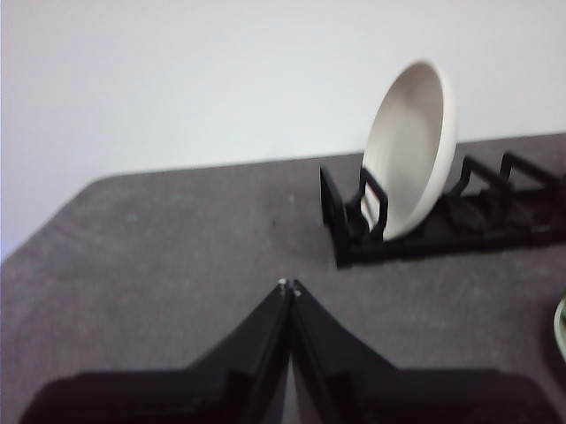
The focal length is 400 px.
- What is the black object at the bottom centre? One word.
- Gripper
- How far into the scene is the plate rack @ (443, 220), counting from the camera? Roughly is fine.
- 0.50 m.
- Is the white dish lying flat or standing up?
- It is standing up, leaning slightly.
- distance from the cream-white plate @ (409, 147) to the plate rack @ (443, 220)? Roughly is fine.
- 0.11 m.
- distance camera the cream-white plate @ (409, 147)
Roughly is fine.
- 0.47 m.
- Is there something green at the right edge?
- Yes, partly in view.
